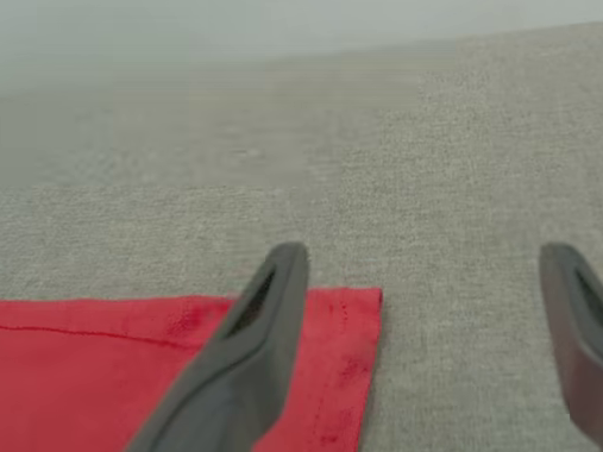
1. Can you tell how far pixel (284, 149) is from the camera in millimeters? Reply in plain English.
In this image, the depth of pixel (284, 149) is roughly 282 mm.
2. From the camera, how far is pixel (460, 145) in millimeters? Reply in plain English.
Measured from the camera, pixel (460, 145) is 251 mm away.
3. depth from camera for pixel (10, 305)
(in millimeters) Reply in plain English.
Seen from the camera, pixel (10, 305) lies at a depth of 240 mm.
